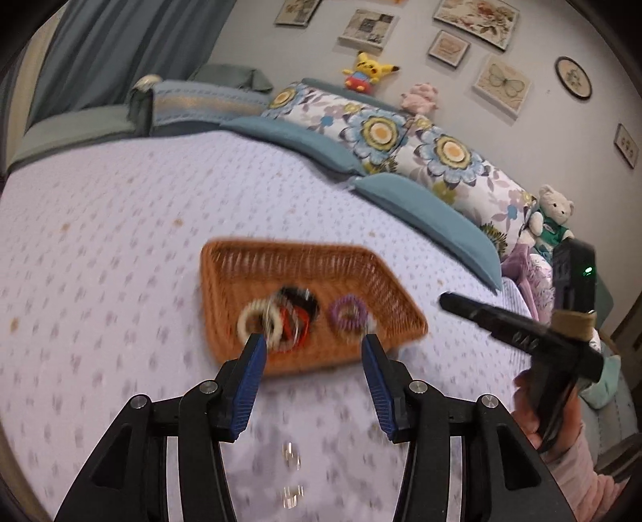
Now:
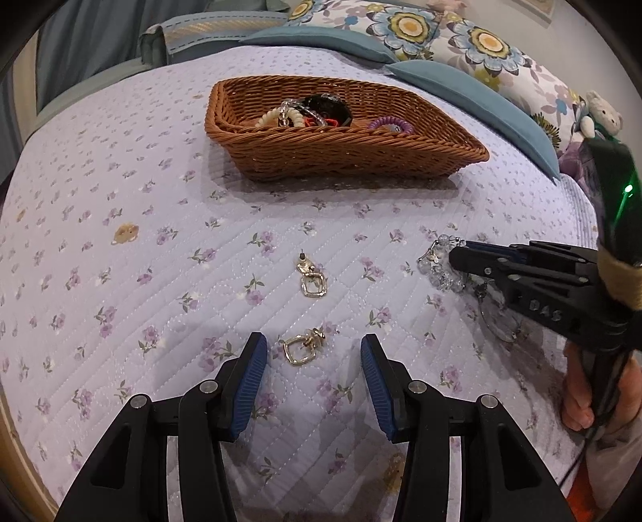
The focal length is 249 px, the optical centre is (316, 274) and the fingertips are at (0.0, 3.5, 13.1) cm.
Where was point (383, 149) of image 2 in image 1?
[340, 352]
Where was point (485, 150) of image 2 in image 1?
[425, 325]
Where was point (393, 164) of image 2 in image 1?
[346, 357]
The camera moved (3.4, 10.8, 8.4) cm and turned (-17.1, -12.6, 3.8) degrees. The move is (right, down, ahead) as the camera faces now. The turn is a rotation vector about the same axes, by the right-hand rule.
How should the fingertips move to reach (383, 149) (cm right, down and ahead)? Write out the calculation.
Match in image 1: (340, 352)
Lens distortion: too large to triangulate
Estimated depth ~ 16.9 cm
Right of the camera ~ 5.2 cm
Down from the camera ~ -9.6 cm
From the fingertips = (right, down, depth) - fingertips = (5.2, -9.6, 16.9) - (0.0, 3.5, 13.1) = (5.2, -13.1, 3.8) cm
If I closed now, would that point be between the fingertips? no
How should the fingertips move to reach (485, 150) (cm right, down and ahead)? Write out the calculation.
Match in image 1: (425, 325)
Lens distortion: too large to triangulate
Estimated depth ~ 20.4 cm
Right of the camera ~ 19.0 cm
Down from the camera ~ -14.0 cm
From the fingertips = (right, down, depth) - fingertips = (19.0, -14.0, 20.4) - (0.0, 3.5, 13.1) = (19.0, -17.5, 7.3) cm
If I closed now, would that point be between the fingertips? no
